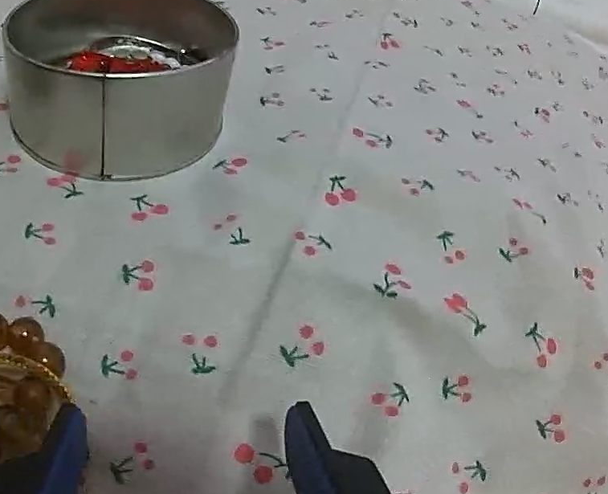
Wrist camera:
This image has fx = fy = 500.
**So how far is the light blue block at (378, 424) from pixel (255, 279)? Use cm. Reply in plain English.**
No light blue block in view, so I can't say.

**Camera-to-pixel (327, 196) range? Use cm. Reply in plain English.**
Its depth is about 19.5 cm.

